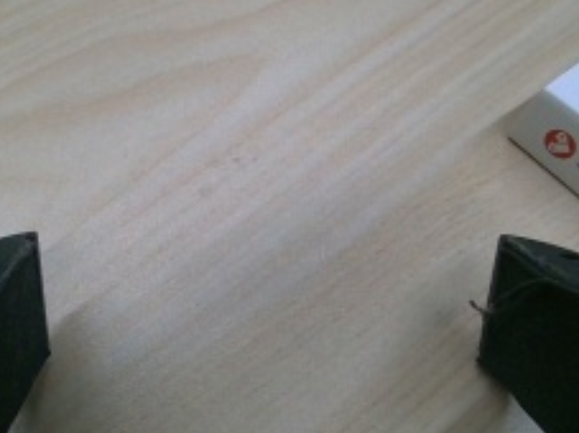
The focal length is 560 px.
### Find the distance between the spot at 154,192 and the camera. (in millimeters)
116 millimeters.

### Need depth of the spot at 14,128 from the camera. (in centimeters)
12.2 centimeters.

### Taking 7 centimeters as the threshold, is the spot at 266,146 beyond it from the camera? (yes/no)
Yes.

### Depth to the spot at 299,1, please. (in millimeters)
151 millimeters.

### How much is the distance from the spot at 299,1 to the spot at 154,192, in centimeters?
7.0 centimeters.

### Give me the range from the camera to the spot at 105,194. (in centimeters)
11.5 centimeters.

